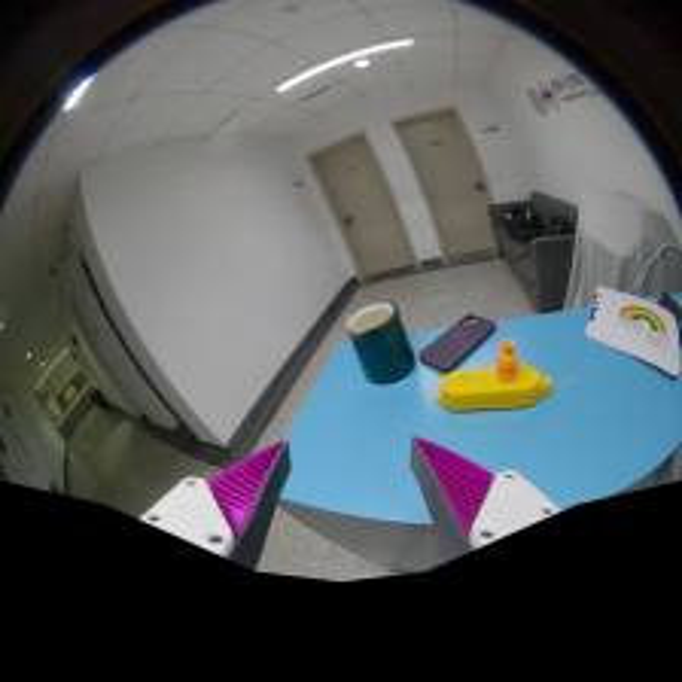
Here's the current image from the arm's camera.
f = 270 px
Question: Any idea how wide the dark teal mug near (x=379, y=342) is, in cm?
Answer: roughly 8.8 cm

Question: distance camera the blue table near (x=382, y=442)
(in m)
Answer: roughly 0.366 m

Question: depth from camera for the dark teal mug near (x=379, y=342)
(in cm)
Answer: roughly 42.8 cm

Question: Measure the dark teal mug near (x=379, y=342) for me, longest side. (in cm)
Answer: roughly 14.3 cm

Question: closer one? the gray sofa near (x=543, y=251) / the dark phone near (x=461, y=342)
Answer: the dark phone

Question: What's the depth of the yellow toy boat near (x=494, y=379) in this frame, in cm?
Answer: roughly 33.0 cm

